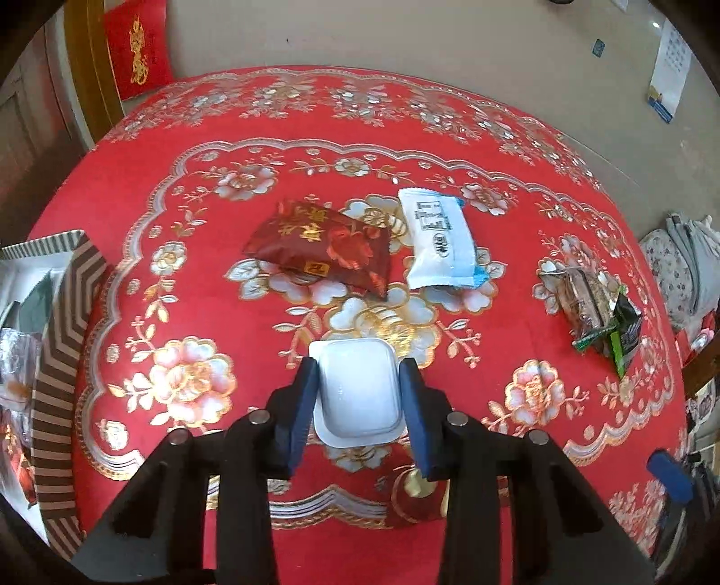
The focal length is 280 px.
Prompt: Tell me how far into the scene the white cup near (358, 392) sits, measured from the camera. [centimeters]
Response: 11.0 cm

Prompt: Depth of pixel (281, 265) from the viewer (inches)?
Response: 5.5 in

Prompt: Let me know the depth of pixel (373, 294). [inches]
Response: 6.0 in

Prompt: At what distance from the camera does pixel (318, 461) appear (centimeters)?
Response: 10.8 cm

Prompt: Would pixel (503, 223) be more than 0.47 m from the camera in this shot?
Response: no

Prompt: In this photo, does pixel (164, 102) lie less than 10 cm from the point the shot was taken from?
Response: no

